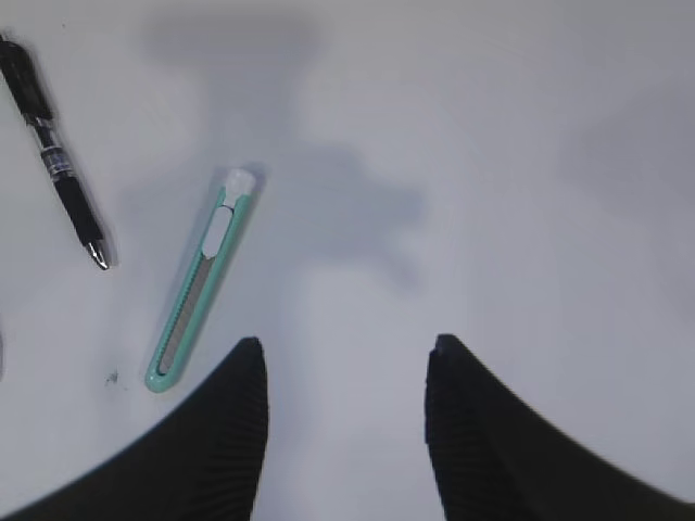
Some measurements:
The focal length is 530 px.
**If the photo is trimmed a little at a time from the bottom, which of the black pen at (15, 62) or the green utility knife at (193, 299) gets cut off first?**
The green utility knife

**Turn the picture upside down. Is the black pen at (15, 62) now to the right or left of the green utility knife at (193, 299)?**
Right

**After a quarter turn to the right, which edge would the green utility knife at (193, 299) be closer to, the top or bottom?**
Top

